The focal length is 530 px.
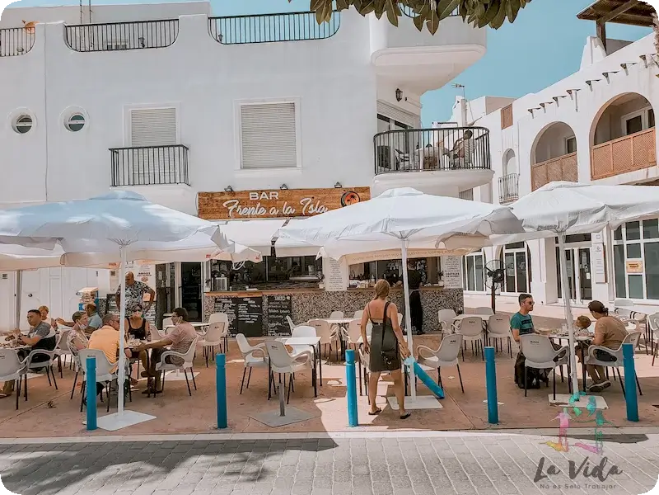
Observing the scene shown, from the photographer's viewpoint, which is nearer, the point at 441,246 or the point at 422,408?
the point at 422,408

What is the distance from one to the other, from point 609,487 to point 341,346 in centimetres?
693

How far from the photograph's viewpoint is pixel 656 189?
7215mm

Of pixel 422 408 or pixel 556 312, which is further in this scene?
pixel 556 312

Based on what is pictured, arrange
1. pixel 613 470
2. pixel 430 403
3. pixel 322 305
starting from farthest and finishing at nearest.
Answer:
pixel 322 305 → pixel 430 403 → pixel 613 470

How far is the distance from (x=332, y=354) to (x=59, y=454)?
673 cm

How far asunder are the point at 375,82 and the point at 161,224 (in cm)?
1024

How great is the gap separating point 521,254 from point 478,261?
4757 mm

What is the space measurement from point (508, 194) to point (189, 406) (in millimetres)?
21717

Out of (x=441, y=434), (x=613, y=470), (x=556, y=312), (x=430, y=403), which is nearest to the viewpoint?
(x=613, y=470)

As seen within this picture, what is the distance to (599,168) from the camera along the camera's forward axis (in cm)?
1903

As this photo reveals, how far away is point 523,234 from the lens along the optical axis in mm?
9703

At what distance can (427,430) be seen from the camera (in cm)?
621

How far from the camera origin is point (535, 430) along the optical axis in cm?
604

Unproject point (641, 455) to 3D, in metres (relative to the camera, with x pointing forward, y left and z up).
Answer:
(5.09, -3.02, -2.01)

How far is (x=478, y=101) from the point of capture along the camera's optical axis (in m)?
30.0

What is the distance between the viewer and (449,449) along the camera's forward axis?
5.52 meters

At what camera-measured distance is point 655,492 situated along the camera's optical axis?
12.6 ft

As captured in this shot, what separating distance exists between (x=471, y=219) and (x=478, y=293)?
80.0 ft

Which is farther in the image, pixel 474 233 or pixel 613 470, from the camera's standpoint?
pixel 474 233

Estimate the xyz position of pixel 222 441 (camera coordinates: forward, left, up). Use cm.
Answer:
(596, 122, -220)

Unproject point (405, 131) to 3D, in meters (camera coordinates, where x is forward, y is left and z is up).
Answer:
(14.58, -2.11, 3.21)

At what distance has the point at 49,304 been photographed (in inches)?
626
